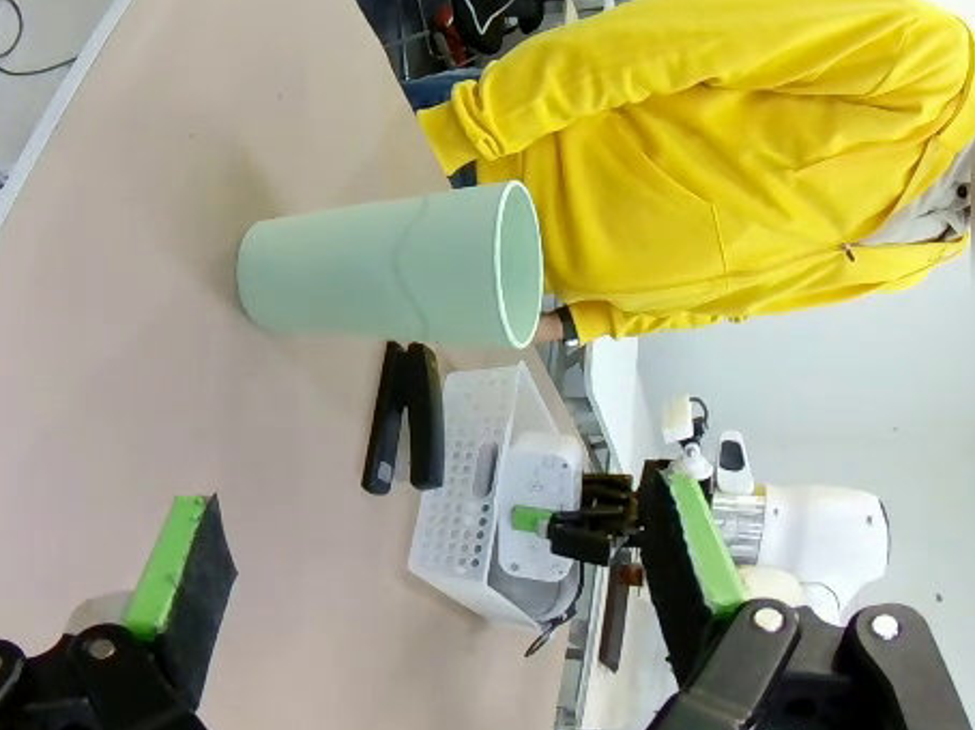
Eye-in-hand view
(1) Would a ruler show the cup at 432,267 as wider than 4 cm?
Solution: Yes
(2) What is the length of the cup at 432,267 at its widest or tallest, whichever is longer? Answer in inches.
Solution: ~6.9 in
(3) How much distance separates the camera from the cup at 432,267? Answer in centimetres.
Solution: ~37.9 cm
